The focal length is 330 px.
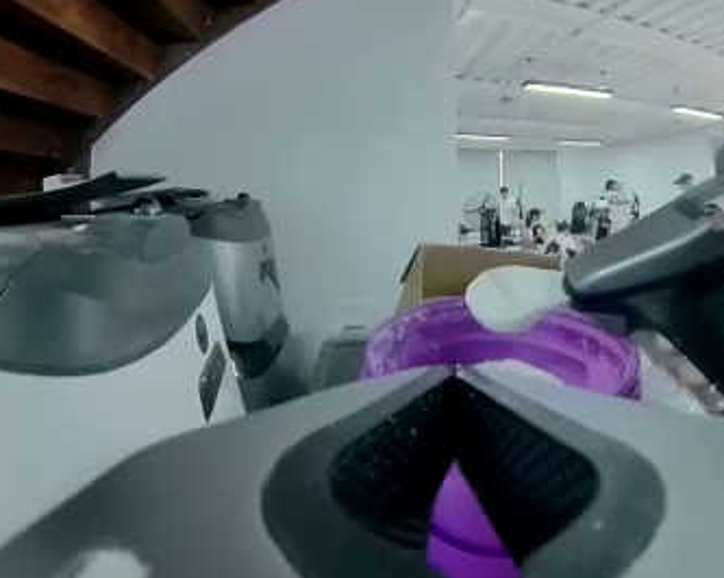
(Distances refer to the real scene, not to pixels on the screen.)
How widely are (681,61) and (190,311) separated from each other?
3.835 m

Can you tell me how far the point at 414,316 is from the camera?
25.4cm

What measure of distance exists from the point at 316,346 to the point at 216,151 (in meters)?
0.928

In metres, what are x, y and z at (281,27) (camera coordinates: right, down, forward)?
(-0.397, -1.044, 1.109)

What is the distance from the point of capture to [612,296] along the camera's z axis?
12.8cm

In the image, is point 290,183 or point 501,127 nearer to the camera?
point 290,183

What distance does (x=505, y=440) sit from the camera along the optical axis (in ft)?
0.273

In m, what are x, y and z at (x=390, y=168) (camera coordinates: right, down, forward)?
(0.107, -0.506, 1.327)

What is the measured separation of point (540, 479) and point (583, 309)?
0.343 ft

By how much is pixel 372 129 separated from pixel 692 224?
52.89 inches

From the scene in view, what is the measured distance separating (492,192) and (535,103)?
5.831 feet

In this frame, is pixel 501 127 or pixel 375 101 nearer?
pixel 375 101

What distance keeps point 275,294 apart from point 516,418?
45.24 inches

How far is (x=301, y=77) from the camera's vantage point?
118.7 cm

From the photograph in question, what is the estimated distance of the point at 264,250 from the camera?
1.072 m

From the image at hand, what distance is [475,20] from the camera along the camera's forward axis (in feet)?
5.589

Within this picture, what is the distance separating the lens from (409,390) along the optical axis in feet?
0.334

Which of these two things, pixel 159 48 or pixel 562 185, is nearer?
pixel 159 48

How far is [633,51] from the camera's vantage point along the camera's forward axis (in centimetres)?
176.3

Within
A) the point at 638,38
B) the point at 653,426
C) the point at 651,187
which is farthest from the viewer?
the point at 651,187

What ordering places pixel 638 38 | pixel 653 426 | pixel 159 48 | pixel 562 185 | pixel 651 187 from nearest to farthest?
pixel 653 426 → pixel 159 48 → pixel 638 38 → pixel 651 187 → pixel 562 185

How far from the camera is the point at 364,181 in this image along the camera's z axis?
1.337 metres

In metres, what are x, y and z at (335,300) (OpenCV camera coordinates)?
(-0.114, 0.053, 1.486)
